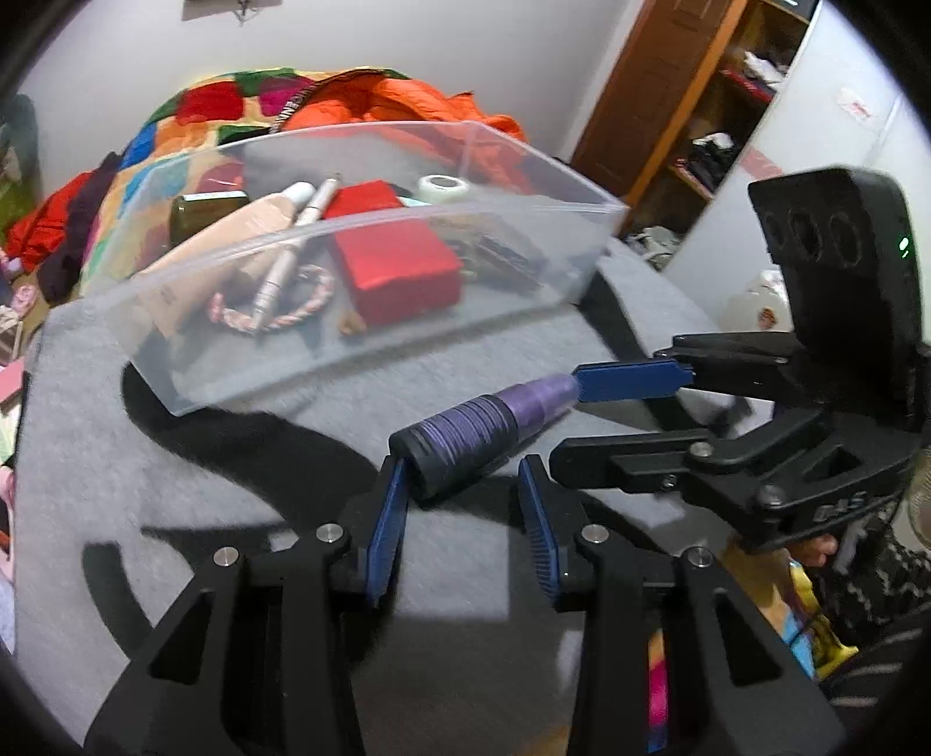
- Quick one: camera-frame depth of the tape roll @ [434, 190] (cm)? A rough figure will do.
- About 24 cm.
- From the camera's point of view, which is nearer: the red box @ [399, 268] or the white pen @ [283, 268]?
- The white pen.
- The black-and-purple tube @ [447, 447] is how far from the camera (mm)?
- About 117 mm.
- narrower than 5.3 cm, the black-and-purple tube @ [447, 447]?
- Yes.
